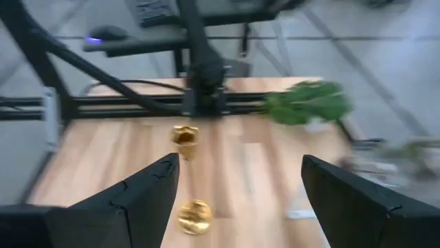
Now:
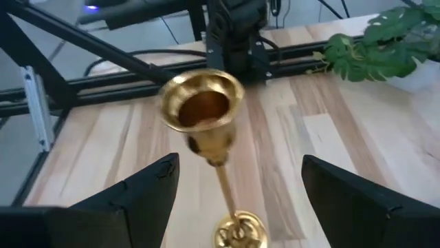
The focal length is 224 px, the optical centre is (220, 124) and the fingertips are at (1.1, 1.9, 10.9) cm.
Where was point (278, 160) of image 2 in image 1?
[225, 169]
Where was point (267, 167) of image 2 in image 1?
[217, 173]
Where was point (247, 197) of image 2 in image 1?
[201, 191]
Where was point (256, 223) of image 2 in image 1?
[205, 207]
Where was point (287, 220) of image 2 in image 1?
[226, 206]
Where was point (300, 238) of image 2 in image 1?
[232, 218]
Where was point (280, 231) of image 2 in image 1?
[220, 213]
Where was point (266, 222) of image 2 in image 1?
[212, 207]
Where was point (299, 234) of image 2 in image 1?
[232, 215]
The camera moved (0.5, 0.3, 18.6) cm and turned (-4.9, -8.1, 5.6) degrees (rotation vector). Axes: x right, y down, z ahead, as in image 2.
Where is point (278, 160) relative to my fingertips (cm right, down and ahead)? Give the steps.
Match in image 1: (225, 169)
Lens distortion: small
Without the rotation = (225, 169) rotated by (4.9, 8.1, -5.6) degrees = (260, 148)
Disparity in x = 260 - 278 = -18 px
Pixels from centre = 260 - 220 = 40 px
Depth = (focal length * move right - pixels from centre * move ahead) / disparity = (224 * 0.5 - 40 * 18.6) / (-18) = (112 - 744) / (-18) = -632 / (-18) = 35.1 cm
Right of the camera = (x - centre x) * depth / focal length = (278 - 220) * 35.1 / 224 = 9.1 cm
Down from the camera = (y - centre y) * depth / focal length = (160 - 124) * 35.1 / 224 = 5.6 cm
Offset = (right, down, depth) - fingertips = (9.1, 5.6, 35.1) - (1.1, 1.9, 10.9) = (8.0, 3.7, 24.2) cm
Would the fingertips close on that exact spot? no
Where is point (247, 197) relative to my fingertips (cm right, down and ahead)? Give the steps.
Match in image 1: (201, 191)
Lens distortion: small
Without the rotation = (201, 191) rotated by (4.9, 8.1, -5.6) degrees = (238, 171)
Disparity in y = 171 - 197 = -26 px
Pixels from centre = 171 - 124 = 47 px
Depth = (focal length * move down - pixels from centre * move ahead) / disparity = (224 * 0.3 - 47 * 18.6) / (-26) = (67.2 - 874.2) / (-26) = -807 / (-26) = 31.0 cm
Right of the camera = (x - centre x) * depth / focal length = (247 - 220) * 31.0 / 224 = 3.7 cm
Down from the camera = (y - centre y) * depth / focal length = (197 - 124) * 31.0 / 224 = 10.1 cm
Offset = (right, down, depth) - fingertips = (3.7, 10.1, 31.0) - (1.1, 1.9, 10.9) = (2.6, 8.2, 20.1) cm
Would the fingertips close on that exact spot? no
